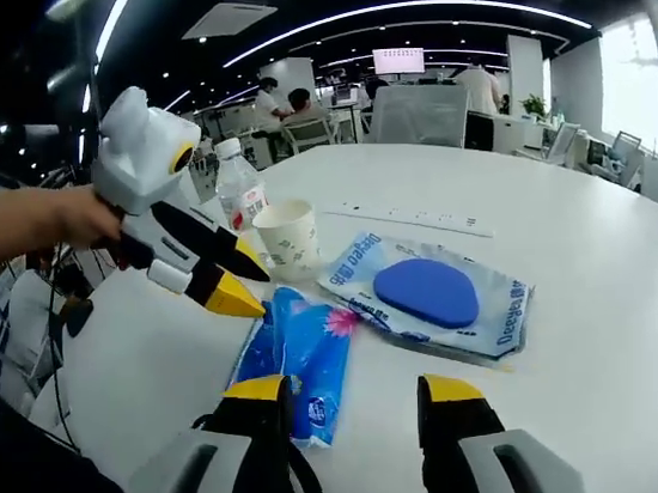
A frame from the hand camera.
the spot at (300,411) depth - 15.3 centimeters.
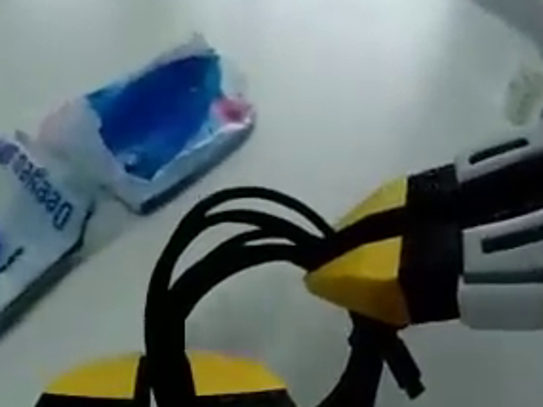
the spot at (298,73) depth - 35.2 centimeters.
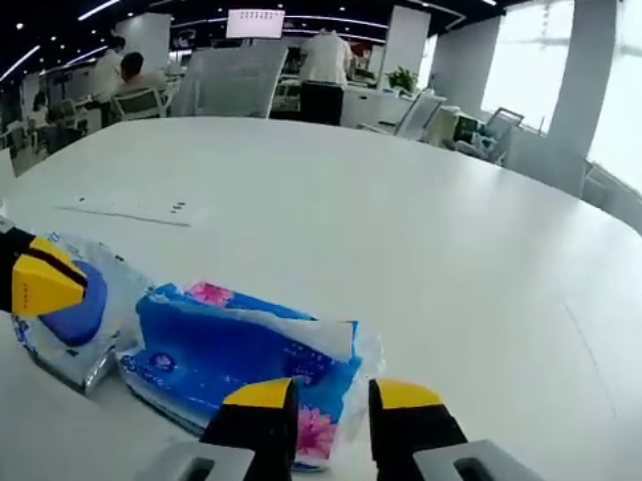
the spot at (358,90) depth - 239.8 centimeters.
